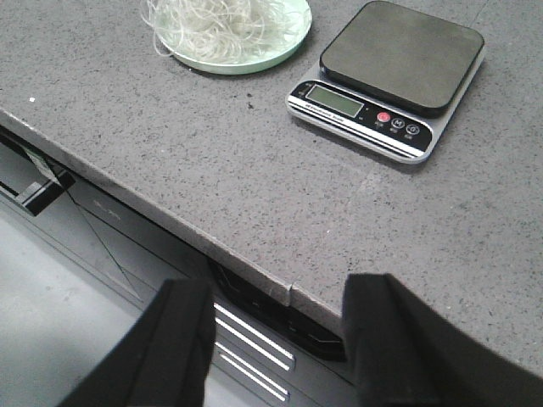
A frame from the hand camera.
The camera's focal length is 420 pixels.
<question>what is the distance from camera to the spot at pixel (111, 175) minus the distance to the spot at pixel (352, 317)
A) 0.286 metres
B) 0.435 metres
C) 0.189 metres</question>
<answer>A</answer>
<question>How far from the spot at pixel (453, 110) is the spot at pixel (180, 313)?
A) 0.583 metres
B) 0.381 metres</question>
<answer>B</answer>
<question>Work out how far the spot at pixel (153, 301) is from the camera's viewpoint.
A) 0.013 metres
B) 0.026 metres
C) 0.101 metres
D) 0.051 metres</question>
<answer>C</answer>
